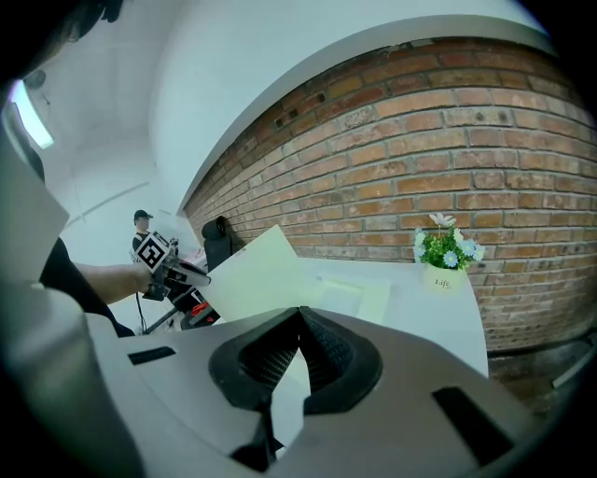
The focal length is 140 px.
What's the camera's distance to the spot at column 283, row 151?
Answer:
Estimated at 53.5 cm.
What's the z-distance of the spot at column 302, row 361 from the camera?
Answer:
It's 28.6 cm away.
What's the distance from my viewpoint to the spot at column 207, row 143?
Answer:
About 55.6 cm from the camera.
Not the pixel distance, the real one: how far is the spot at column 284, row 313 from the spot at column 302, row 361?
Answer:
I'd say 31.1 cm.
